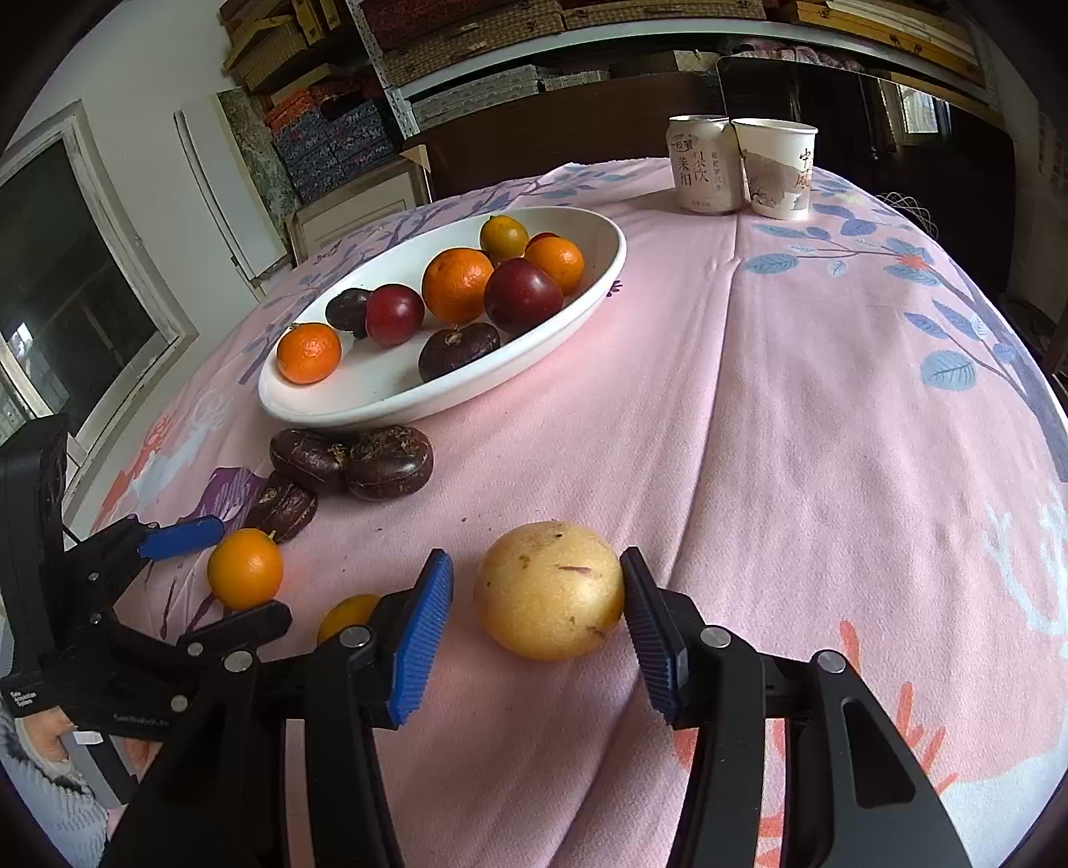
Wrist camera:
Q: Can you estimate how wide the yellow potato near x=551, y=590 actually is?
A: 4.0 cm
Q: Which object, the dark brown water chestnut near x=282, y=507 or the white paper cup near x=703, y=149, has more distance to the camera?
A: The white paper cup
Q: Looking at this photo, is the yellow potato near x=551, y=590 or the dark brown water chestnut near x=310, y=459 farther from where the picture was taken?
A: The dark brown water chestnut
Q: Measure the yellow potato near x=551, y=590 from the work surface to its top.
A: 3.0 cm
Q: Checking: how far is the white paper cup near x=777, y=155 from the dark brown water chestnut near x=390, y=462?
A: 33.9 cm
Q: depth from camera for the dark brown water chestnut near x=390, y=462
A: 16.1 cm
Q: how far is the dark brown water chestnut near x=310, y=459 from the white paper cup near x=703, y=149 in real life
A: 35.3 cm
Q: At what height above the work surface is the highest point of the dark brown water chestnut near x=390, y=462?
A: 2.4 cm
